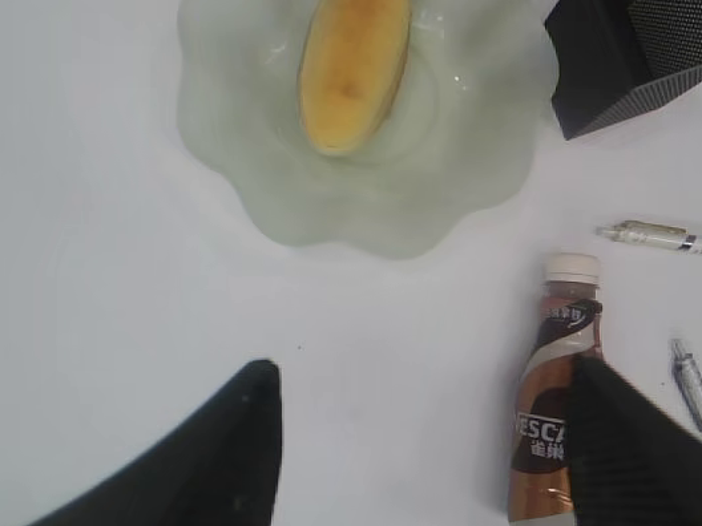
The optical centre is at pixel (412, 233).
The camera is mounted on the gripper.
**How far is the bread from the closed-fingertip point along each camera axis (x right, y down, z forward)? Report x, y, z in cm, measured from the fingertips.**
-3.4, -13.1, 24.0

